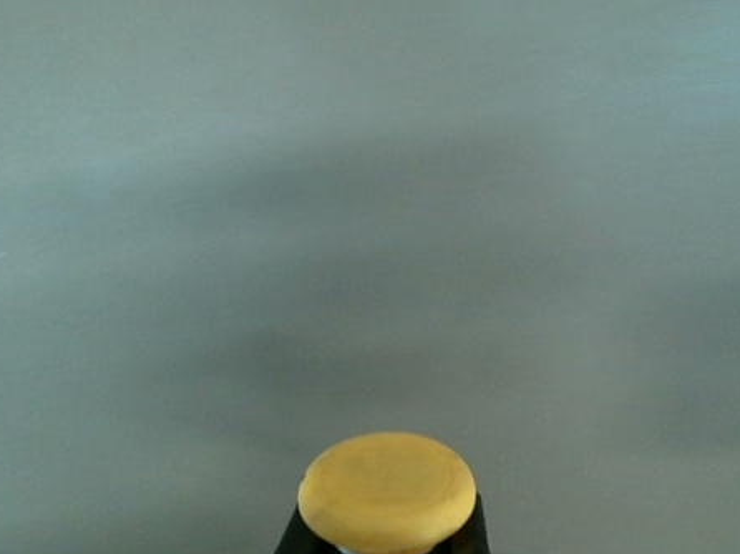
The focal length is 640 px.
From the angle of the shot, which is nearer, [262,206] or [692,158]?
[692,158]

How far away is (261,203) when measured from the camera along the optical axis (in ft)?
1.02

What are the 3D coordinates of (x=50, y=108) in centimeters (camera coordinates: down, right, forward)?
(-8.1, -15.3, 32.5)

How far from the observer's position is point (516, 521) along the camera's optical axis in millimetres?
322

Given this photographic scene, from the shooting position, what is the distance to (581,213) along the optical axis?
0.28 metres

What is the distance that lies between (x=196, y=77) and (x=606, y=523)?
0.964 feet

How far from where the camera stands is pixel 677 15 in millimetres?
252

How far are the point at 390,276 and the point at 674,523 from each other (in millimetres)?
188

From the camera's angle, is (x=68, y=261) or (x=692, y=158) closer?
(x=692, y=158)

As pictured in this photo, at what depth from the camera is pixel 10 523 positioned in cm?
39.6

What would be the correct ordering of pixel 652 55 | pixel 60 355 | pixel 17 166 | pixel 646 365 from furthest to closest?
pixel 60 355 → pixel 17 166 → pixel 646 365 → pixel 652 55

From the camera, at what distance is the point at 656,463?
0.30m

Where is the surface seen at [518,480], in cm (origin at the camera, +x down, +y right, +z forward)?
(10.3, 7.5, 31.7)

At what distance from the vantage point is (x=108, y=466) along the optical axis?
370 mm

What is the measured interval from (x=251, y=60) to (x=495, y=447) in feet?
0.71

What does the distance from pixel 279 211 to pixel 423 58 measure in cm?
9.7

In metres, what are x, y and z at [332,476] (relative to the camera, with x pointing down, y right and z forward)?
(0.045, -0.008, 0.144)

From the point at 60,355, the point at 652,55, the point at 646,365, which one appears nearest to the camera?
the point at 652,55

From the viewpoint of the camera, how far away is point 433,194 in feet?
0.96

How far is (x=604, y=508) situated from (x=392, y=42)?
24.5 centimetres

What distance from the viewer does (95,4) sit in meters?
0.31

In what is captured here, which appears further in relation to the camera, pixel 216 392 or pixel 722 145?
pixel 216 392

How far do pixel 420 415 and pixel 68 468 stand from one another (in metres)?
0.21
